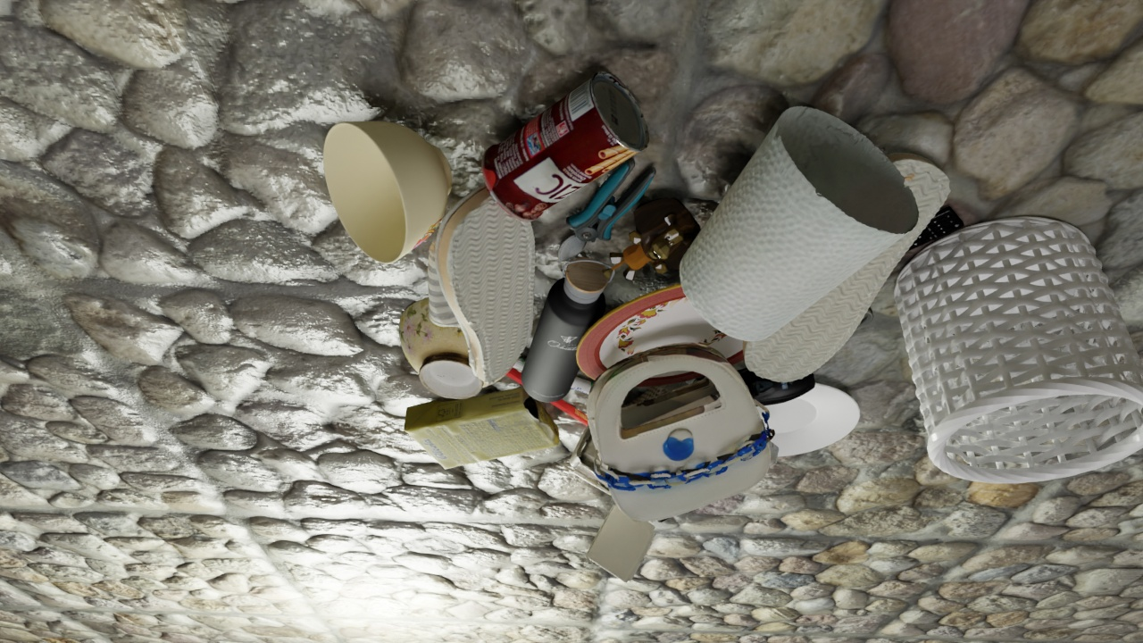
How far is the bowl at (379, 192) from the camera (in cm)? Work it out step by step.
Edge pixels: (386, 122), (386, 263)
Actual span across the line of sight ≈ 11.8 cm
Apparent span = 263 − 122 = 141 px
Focal length ≈ 820 px
Depth = focal length × actual span ÷ apparent span = 820 × 11.8 ÷ 141 = 68.6 cm
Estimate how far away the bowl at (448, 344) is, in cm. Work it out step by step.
Edge pixels: (409, 305), (467, 398)
Actual span across the line of sight ≈ 12.3 cm
Apparent span = √((467 − 409)² + (398 − 305)²) = 110 px
Depth = focal length × actual span ÷ apparent span = 820 × 12.3 ÷ 110 = 91.7 cm
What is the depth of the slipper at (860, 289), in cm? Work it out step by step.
Edge pixels: (932, 164), (766, 378)
Actual span across the line of sight ≈ 25.7 cm
Apparent span = √((932 − 766)² + (378 − 164)²) = 271 px
Depth = focal length × actual span ÷ apparent span = 820 × 25.7 ÷ 271 = 77.8 cm
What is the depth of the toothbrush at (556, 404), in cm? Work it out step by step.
Edge pixels: (508, 371), (587, 422)
Actual span across the line of sight ≈ 11.9 cm
Apparent span = √((587 − 508)² + (422 − 371)²) = 94 px
Depth = focal length × actual span ÷ apparent span = 820 × 11.9 ÷ 94 = 103.8 cm
